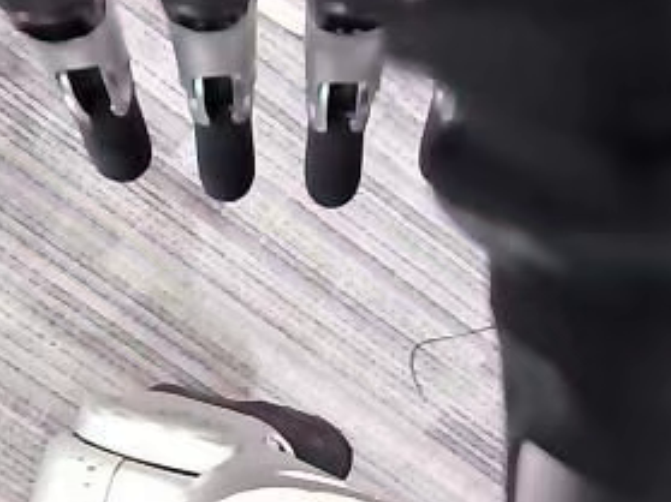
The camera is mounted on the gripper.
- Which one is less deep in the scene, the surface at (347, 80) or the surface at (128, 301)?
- The surface at (347, 80).
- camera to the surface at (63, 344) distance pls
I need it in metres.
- 0.560 metres.
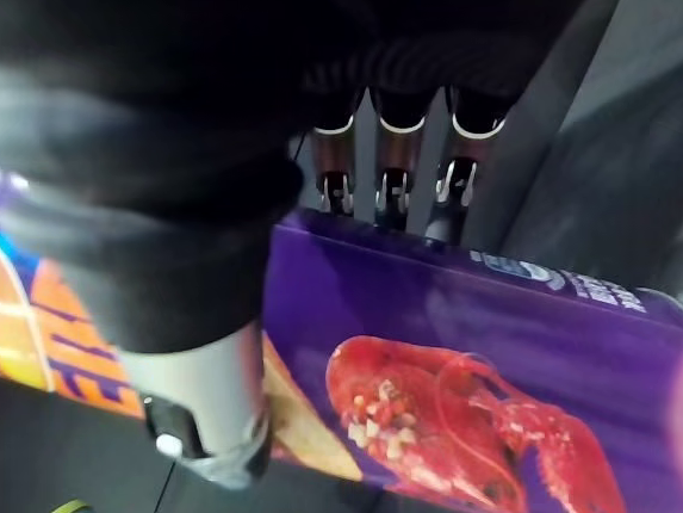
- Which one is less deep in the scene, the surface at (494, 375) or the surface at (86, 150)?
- The surface at (86, 150).
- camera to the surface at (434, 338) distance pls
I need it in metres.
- 0.091 metres.
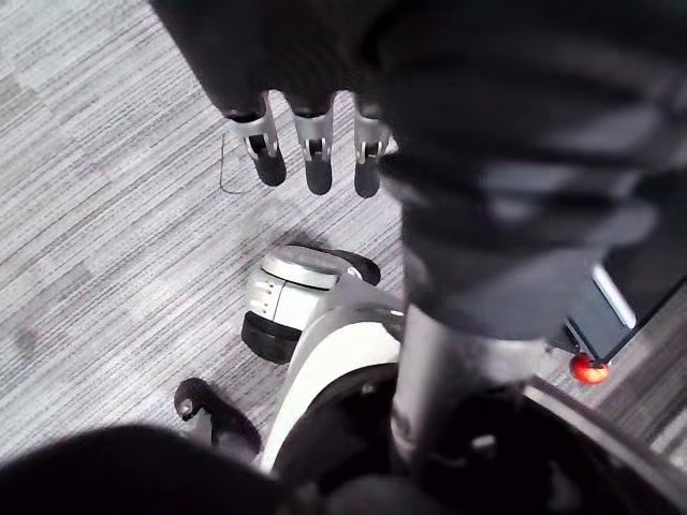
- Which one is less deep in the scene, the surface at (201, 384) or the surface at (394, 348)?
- The surface at (394, 348).
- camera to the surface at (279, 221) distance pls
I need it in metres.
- 0.571 metres.
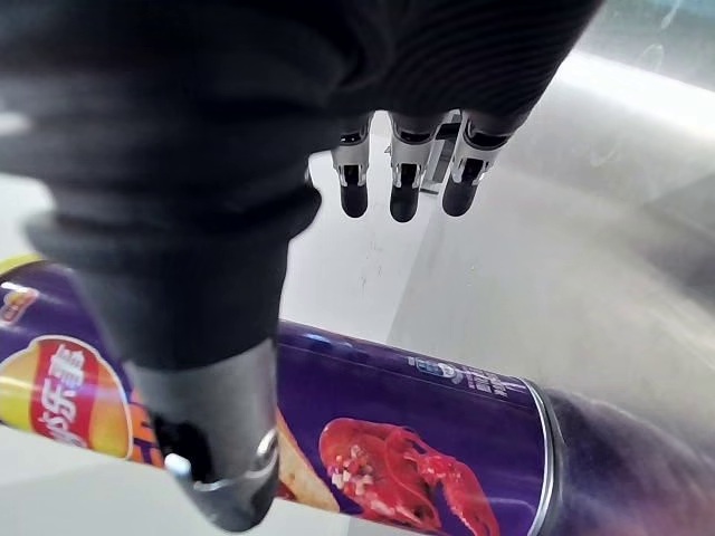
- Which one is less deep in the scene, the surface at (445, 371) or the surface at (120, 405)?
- The surface at (120, 405).
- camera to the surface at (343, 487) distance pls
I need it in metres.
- 0.111 metres.
